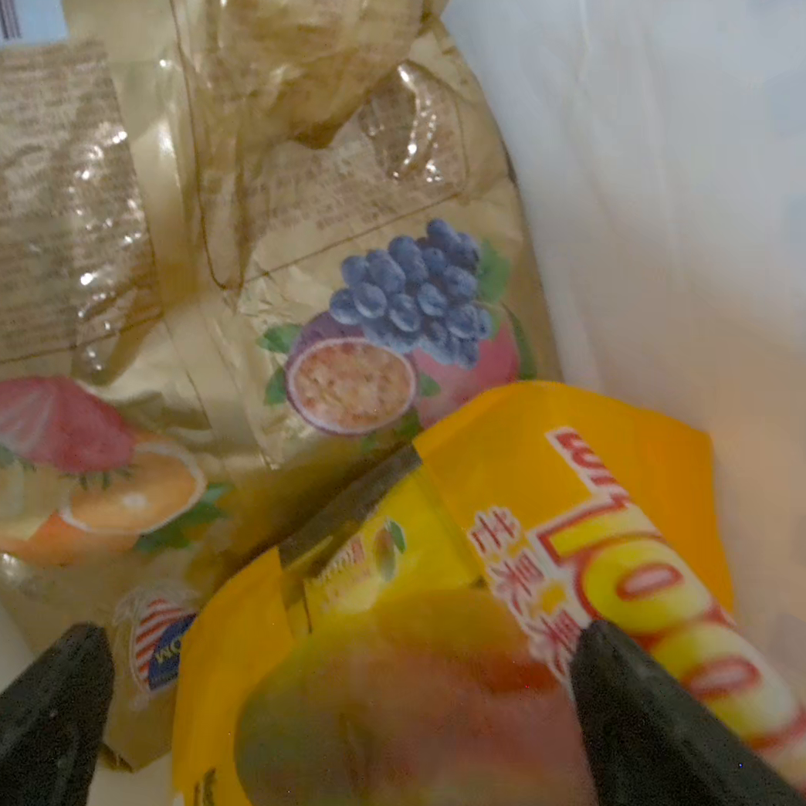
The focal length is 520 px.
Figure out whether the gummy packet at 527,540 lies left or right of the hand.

right

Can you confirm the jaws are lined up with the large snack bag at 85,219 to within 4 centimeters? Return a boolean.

False

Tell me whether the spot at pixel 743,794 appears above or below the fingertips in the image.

Below

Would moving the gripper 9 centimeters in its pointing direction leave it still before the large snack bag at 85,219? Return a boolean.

False

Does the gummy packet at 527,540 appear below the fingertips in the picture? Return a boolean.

False

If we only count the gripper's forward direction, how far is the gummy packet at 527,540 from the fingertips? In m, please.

0.018

